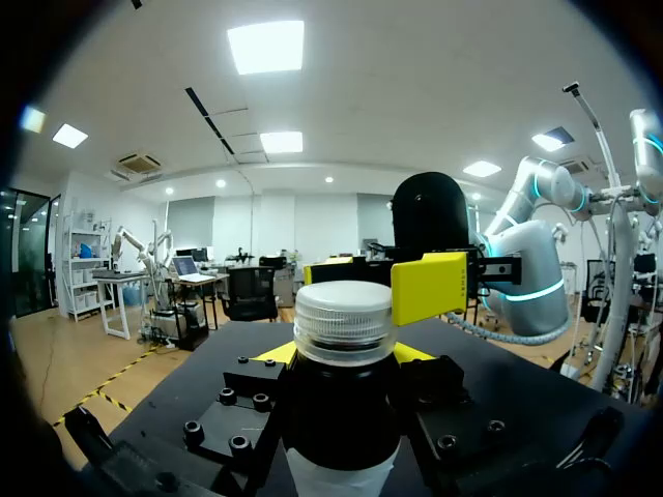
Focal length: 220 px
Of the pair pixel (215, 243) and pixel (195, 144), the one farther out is pixel (215, 243).
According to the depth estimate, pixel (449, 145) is 247 centimetres from the camera.
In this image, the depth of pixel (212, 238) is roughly 402 centimetres.
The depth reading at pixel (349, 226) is 436 centimetres.
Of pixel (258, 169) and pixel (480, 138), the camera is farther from pixel (258, 169).
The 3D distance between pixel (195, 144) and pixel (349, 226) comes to 316 centimetres.
